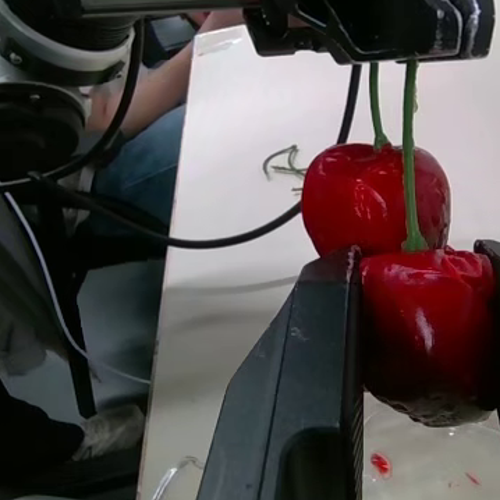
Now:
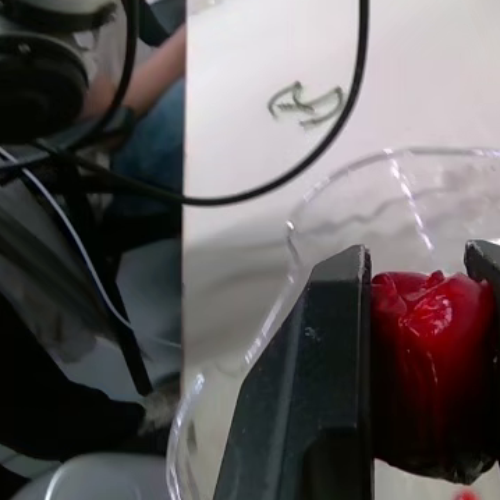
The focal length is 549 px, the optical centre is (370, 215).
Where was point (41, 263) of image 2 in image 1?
[2, 271]
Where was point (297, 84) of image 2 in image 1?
[293, 147]
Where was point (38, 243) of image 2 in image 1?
[3, 250]
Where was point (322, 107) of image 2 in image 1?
hidden
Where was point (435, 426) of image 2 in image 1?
on the gripper
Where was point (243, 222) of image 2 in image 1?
[224, 281]
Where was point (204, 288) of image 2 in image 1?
[177, 345]
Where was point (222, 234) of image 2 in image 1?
[202, 291]
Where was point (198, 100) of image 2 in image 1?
[194, 147]
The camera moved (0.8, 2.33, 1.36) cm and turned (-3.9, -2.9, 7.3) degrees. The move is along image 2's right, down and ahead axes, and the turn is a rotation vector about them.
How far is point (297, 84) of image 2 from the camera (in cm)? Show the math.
Match in image 1: (293, 147)
Lens distortion: small
Corrected for the turn = (293, 147) rotated by (3.9, 2.9, -7.3) degrees = (310, 118)
Parallax in y = 118 − 84 = 34 px
Pixels from centre = 118 − 215 = -97 px
Depth = (focal length × move down − pixels from centre × move ahead) ÷ parallax = (549 × 2.33 − (-97) × 1.36) ÷ 34 = (1279.17 − (-131.92)) ÷ 34 = 1411.09 ÷ 34 = 41.5 cm
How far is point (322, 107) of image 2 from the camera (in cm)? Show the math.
Match in image 1: hidden, so can't triangulate
Depth ≈ 38.7 cm
